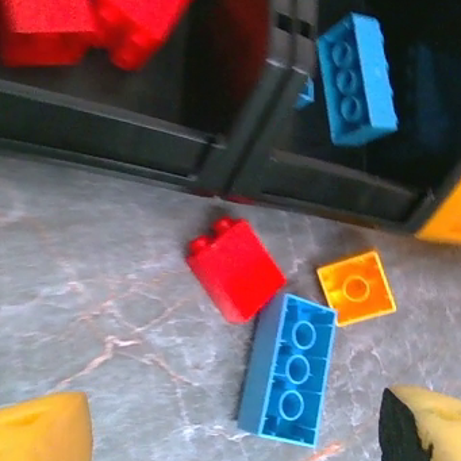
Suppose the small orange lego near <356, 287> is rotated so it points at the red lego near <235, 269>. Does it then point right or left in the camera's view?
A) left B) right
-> A)
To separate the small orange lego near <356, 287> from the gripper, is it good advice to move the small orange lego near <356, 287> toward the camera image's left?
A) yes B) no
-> B)
